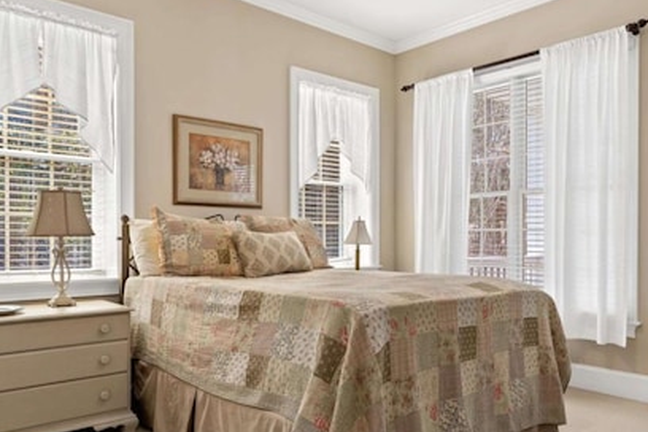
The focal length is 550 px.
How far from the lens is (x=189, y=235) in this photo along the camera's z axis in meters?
3.28

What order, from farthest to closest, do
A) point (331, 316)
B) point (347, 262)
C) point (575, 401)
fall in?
1. point (347, 262)
2. point (575, 401)
3. point (331, 316)

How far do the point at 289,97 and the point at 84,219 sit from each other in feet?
6.77

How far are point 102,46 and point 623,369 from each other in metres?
3.99

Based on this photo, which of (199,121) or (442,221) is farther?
(442,221)

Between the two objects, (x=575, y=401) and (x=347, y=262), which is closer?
(x=575, y=401)

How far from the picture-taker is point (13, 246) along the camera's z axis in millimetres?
3226

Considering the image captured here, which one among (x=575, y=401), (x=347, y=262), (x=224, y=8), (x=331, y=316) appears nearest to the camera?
(x=331, y=316)

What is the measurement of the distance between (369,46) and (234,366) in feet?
12.0

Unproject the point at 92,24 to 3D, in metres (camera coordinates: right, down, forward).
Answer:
(-1.40, -1.16, 3.51)

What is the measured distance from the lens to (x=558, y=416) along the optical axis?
2.70m

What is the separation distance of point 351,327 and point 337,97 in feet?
10.8

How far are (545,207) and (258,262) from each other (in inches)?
86.4

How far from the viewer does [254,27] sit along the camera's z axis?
14.2 feet

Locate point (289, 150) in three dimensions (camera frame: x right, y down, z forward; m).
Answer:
(-0.27, -0.53, 4.50)

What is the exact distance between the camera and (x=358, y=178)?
506 centimetres

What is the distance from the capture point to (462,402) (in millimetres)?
2261

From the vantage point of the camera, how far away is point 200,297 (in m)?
2.70

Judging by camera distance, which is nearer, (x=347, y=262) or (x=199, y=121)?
(x=199, y=121)

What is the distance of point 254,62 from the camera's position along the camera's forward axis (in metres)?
4.31

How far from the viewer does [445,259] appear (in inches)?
184

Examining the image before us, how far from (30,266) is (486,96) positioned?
3.55 m

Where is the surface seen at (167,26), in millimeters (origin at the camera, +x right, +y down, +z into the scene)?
(-1042, -1267, 3845)
